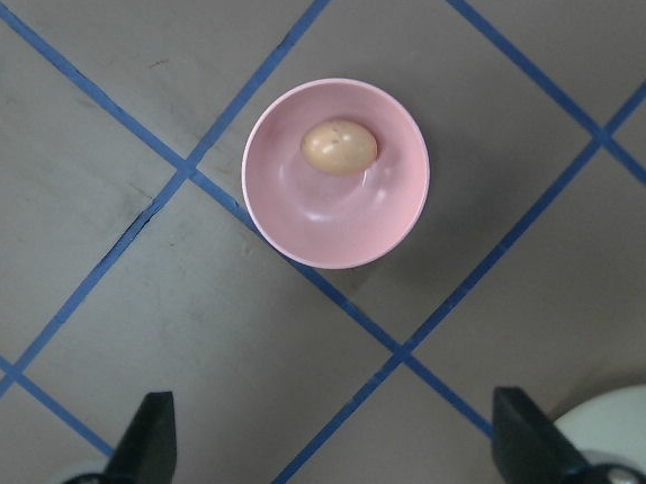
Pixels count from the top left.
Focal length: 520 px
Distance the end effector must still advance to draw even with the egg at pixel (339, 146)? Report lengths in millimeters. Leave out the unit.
219

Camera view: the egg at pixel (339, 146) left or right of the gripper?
right

